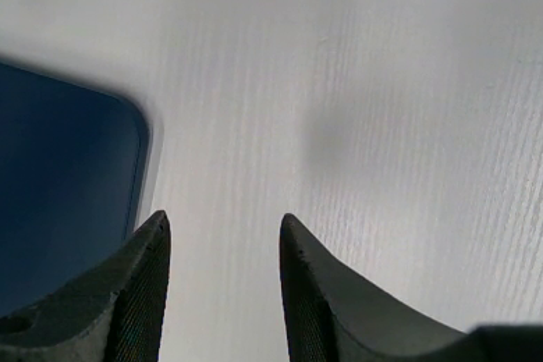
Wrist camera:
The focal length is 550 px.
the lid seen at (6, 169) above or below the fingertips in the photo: above
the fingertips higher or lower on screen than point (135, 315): higher
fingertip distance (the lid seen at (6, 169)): 21 centimeters
